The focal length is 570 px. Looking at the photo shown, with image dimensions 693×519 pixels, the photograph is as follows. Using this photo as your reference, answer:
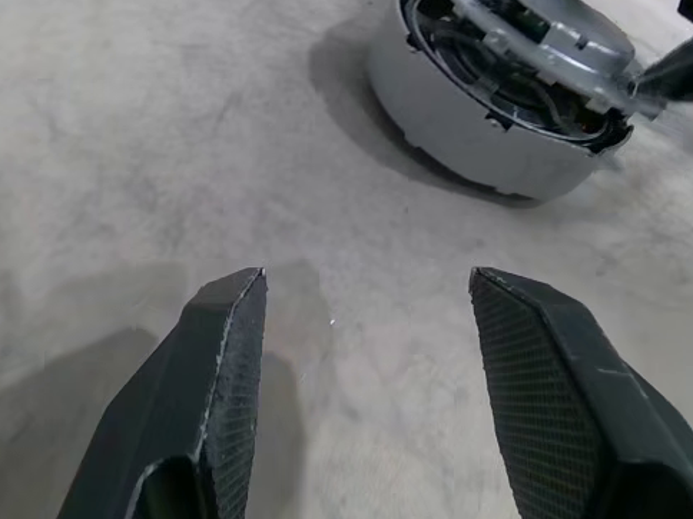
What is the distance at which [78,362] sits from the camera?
10.5 cm

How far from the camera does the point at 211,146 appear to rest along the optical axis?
150 millimetres

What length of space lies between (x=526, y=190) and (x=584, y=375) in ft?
0.424

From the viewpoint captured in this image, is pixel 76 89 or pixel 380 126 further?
pixel 380 126

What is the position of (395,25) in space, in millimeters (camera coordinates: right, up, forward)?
(16, 77, 180)

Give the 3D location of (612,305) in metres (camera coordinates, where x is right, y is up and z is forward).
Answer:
(0.084, -0.015, 0.182)

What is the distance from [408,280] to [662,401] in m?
0.088

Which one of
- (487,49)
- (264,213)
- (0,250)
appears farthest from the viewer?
(487,49)

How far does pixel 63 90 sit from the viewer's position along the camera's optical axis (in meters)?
0.140

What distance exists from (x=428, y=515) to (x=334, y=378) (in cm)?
3.4

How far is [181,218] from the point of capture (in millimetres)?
133

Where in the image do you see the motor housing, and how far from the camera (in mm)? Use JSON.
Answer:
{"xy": [463, 129], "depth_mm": 174}

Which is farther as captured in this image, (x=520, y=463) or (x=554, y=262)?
(x=554, y=262)

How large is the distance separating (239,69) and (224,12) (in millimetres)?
29

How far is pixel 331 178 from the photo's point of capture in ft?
0.532

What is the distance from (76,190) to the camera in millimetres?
126

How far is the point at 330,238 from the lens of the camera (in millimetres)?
149

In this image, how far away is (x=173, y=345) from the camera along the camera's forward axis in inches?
3.07
